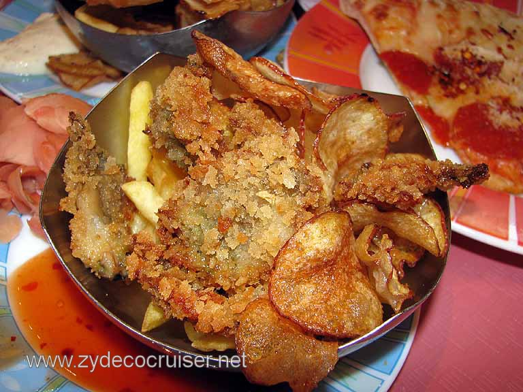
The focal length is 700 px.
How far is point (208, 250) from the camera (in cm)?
25.7
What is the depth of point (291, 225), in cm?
26.0
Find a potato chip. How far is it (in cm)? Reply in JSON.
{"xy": [325, 280], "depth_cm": 25.1}
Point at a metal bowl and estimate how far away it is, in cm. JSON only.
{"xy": [132, 295], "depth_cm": 28.0}
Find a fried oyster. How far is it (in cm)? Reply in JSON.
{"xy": [221, 204], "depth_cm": 26.1}
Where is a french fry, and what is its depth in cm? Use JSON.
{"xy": [137, 131], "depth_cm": 29.9}
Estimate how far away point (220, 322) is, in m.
0.245
